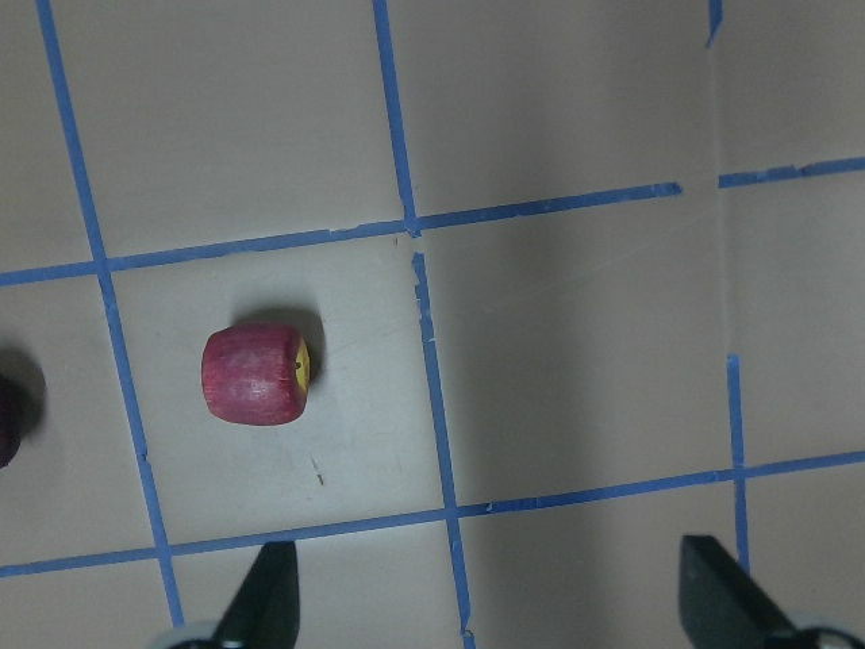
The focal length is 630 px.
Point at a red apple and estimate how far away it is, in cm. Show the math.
Location: (257, 361)
Opposite edges: (202, 374), (308, 374)
Size in the image = 308 - 202 = 106 px
Real size ≈ 7.3 cm
Distance from the camera = focal length * real size / size in the image = 630 * 7.3 / 106 = 43.4 cm
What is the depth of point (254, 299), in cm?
48.6
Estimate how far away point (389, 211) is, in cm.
47.6
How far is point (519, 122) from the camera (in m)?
0.467
